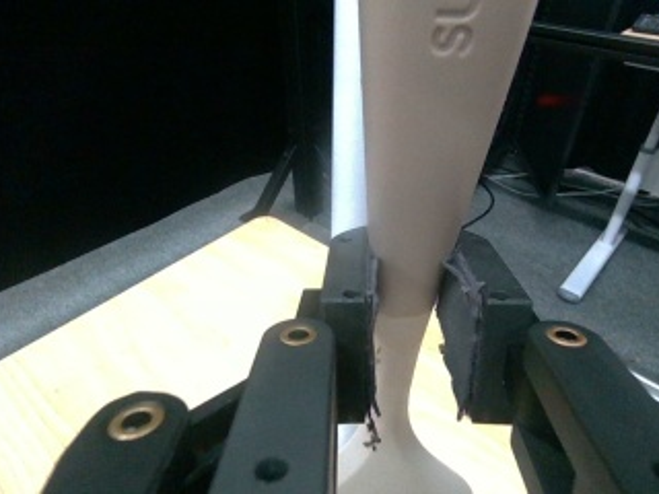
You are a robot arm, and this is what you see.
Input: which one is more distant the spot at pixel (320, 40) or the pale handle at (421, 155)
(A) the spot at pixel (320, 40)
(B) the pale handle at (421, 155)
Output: A
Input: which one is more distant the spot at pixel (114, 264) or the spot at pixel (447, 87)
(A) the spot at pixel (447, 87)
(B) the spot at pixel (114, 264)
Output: B
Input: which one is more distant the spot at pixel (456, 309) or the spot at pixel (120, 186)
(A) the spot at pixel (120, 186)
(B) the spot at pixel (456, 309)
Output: A
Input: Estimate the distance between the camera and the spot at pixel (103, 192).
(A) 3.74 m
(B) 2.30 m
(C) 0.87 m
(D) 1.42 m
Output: D
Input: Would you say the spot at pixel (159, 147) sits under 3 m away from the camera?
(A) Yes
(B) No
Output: A
